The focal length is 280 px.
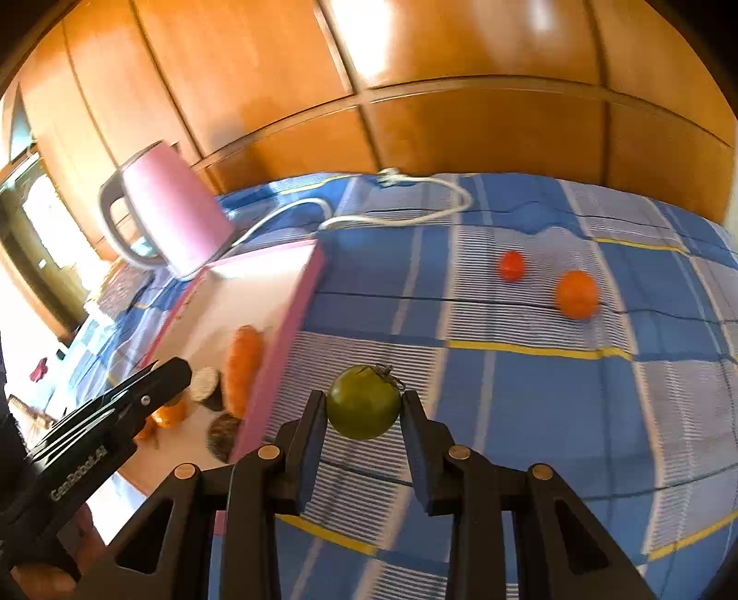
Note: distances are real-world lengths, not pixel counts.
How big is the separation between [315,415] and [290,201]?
480 mm

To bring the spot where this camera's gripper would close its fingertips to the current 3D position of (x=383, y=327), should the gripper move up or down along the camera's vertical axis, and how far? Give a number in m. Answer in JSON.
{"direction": "up", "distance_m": 0.032}

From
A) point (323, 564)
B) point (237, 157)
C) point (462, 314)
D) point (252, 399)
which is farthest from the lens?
point (237, 157)

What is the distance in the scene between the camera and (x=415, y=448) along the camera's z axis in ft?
0.288

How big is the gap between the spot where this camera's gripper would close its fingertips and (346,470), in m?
0.069

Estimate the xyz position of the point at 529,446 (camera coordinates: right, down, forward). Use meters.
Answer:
(0.103, 0.076, 0.141)

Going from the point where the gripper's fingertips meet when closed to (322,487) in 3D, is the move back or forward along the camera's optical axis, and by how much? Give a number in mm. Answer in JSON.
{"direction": "forward", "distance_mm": 31}

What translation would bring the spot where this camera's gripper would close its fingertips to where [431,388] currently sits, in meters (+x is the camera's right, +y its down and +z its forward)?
(0.047, 0.010, 0.062)

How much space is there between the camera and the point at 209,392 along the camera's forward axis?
0.203m

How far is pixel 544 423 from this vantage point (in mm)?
146

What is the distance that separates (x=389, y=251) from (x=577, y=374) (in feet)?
0.718

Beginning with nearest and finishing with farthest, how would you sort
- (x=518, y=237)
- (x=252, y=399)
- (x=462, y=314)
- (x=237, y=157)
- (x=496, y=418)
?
(x=496, y=418) < (x=252, y=399) < (x=462, y=314) < (x=518, y=237) < (x=237, y=157)

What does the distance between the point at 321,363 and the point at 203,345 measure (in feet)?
0.515

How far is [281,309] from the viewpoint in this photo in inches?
11.23

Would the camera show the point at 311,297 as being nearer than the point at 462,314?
No

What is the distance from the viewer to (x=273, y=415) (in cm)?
20.7

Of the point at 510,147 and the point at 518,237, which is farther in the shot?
the point at 510,147

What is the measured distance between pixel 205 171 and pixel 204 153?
4.8cm

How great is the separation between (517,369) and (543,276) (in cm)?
10.6

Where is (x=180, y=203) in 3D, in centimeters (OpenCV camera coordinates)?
(-28.5, -18.6, 34.9)

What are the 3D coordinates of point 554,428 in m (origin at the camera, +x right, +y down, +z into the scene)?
(0.123, 0.068, 0.142)

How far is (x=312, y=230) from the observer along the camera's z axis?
358 millimetres

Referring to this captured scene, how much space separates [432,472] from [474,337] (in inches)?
6.14

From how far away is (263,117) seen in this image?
1.288ft

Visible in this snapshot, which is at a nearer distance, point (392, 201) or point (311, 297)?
point (311, 297)

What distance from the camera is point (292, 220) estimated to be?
0.415 meters

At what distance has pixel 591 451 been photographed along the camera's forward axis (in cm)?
12.1
